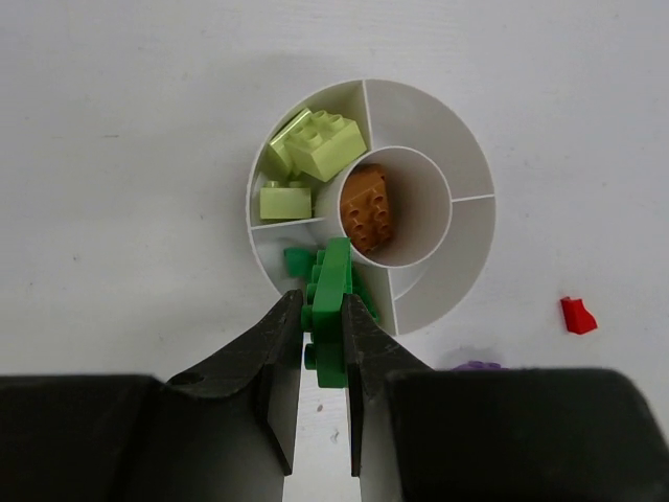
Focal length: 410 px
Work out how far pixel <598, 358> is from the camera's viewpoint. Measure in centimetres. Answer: 38.3 centimeters
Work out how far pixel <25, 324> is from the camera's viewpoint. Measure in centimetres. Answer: 27.7 centimeters
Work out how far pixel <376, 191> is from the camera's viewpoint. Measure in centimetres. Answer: 23.3 centimeters
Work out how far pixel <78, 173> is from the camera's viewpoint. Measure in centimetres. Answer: 28.0 centimeters
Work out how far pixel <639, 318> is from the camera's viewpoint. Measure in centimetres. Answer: 39.1 centimeters
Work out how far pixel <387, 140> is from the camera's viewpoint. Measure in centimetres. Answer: 29.1 centimeters
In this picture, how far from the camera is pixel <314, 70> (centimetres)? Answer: 31.3 centimeters
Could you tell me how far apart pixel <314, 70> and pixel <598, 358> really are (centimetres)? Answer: 36.3 centimeters
